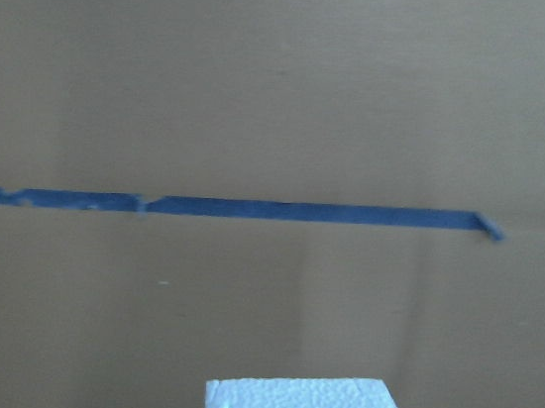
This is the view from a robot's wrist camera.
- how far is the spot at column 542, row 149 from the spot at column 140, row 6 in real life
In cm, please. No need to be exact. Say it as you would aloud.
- Twenty-three centimetres.
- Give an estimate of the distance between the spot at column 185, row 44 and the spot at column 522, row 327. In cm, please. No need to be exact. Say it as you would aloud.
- Twenty-three centimetres.
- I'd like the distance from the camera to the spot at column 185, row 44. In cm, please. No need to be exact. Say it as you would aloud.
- Twenty-five centimetres.
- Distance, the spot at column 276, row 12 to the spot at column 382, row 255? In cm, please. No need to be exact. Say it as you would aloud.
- Fourteen centimetres.
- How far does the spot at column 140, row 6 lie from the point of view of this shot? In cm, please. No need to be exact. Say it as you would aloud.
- Twenty-five centimetres.
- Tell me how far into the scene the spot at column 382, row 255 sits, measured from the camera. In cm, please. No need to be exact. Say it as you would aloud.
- Twenty-five centimetres.
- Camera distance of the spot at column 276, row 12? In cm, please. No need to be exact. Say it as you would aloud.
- Twenty-five centimetres.
